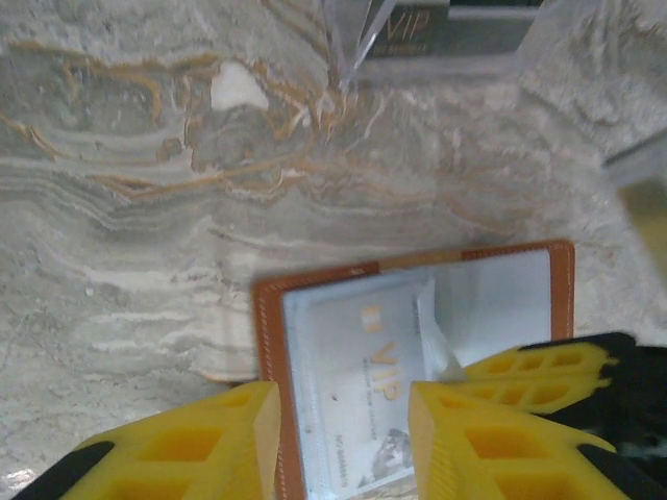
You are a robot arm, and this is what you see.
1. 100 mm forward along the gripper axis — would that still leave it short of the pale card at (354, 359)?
No
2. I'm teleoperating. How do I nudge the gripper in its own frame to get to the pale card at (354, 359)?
Right by 5 mm / down by 48 mm / forward by 72 mm
